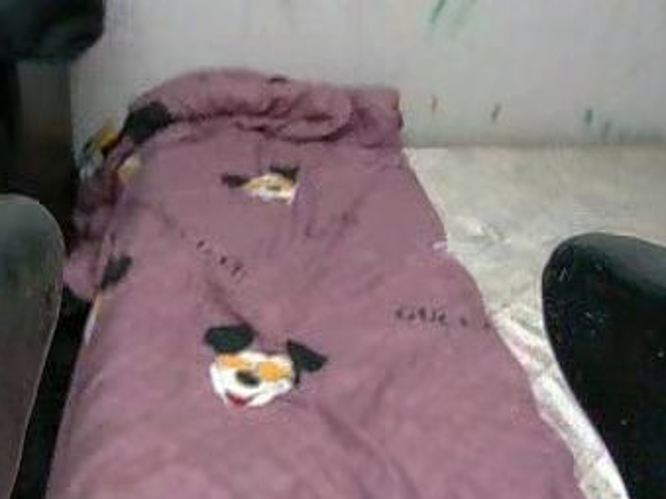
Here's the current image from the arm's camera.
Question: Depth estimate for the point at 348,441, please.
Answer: 0.710 metres.

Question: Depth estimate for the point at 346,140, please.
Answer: 1.372 metres.

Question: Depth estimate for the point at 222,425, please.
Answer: 0.723 metres.

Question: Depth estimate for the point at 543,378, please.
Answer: 0.849 metres.

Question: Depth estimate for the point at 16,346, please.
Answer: 0.083 metres.

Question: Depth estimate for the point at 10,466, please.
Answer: 0.085 metres.

